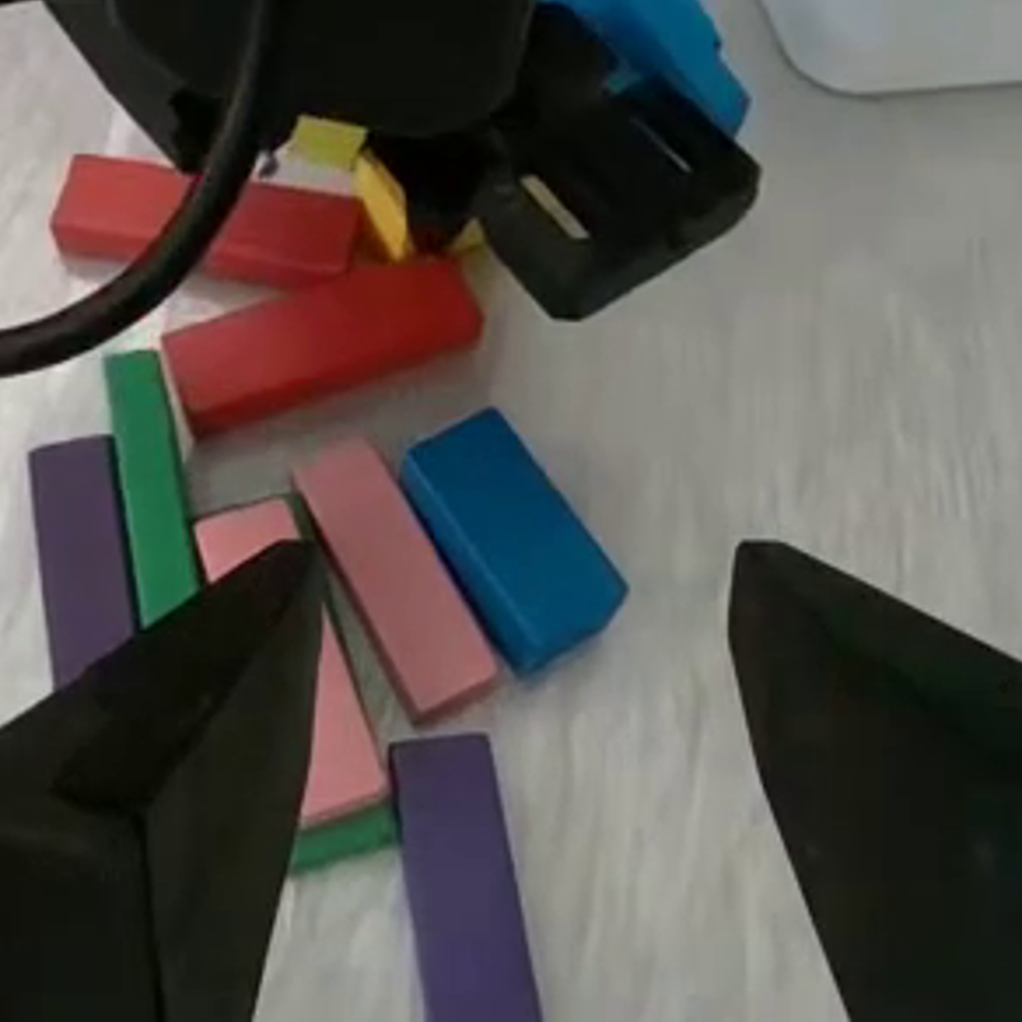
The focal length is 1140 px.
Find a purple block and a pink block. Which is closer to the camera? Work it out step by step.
Purple block: pixel (463, 866), depth ≈ 25.9 cm
Pink block: pixel (393, 575), depth ≈ 29.0 cm
Depths: 25.9 < 29.0
Answer: purple block
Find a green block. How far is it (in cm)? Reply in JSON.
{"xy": [155, 484], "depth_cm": 28.5}
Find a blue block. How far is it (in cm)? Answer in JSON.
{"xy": [509, 533], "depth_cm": 28.7}
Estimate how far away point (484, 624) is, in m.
0.294
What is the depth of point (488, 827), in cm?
26.3
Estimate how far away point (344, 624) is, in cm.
29.4
